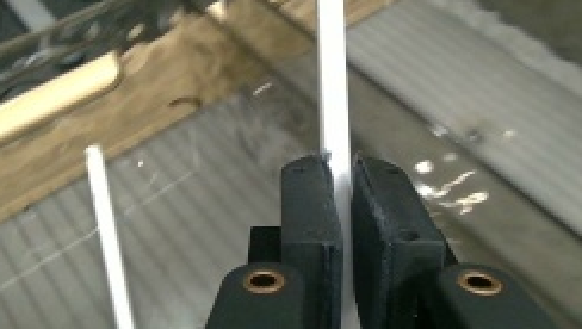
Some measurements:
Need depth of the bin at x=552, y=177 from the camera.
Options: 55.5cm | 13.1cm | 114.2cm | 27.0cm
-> 27.0cm
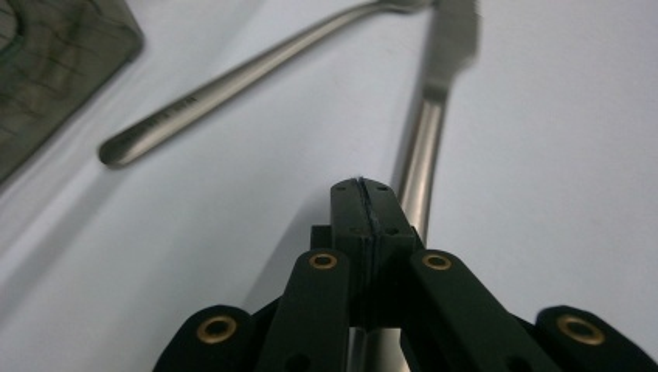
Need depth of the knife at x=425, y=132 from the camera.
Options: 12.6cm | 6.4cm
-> 12.6cm
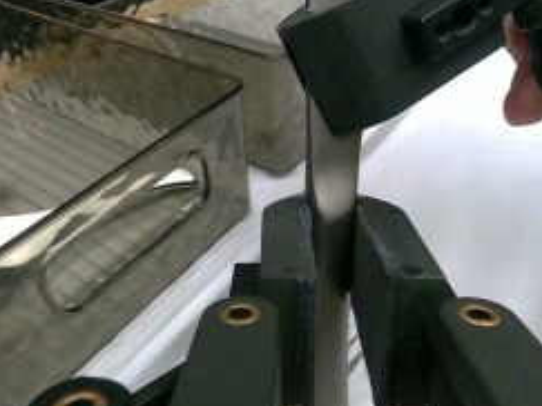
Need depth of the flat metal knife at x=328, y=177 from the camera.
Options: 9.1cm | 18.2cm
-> 9.1cm
